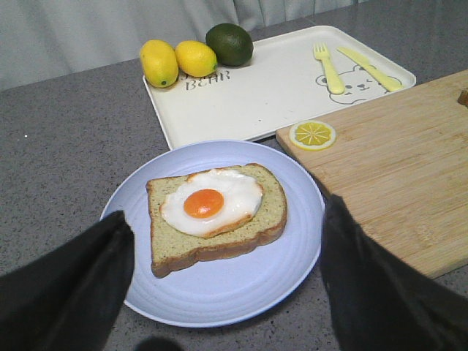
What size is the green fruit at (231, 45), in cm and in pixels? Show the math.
True size ≈ 7.5 cm
Edge pixels: (218, 25), (243, 63)
Apparent size = sqrt((243 - 218)^2 + (63 - 25)^2) = 45 px
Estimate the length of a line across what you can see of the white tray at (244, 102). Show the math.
True size ≈ 37.7 cm
Edge pixels: (159, 121), (377, 52)
Apparent size = sqrt((377 - 159)^2 + (121 - 52)^2) = 229 px
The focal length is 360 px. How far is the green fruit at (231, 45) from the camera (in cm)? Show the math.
Depth = focal length * true size / apparent size = 360 * 7.5 / 45 = 60.0 cm
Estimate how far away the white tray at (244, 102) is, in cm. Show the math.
Depth = focal length * true size / apparent size = 360 * 37.7 / 229 = 59.3 cm
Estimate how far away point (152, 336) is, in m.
0.306
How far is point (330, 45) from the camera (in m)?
0.660
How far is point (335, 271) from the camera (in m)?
0.100
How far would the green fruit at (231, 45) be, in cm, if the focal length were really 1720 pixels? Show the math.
Depth = focal length * true size / apparent size = 1720 * 7.5 / 45 = 286.7 cm
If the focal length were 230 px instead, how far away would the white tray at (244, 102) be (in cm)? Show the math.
Depth = focal length * true size / apparent size = 230 * 37.7 / 229 = 37.9 cm
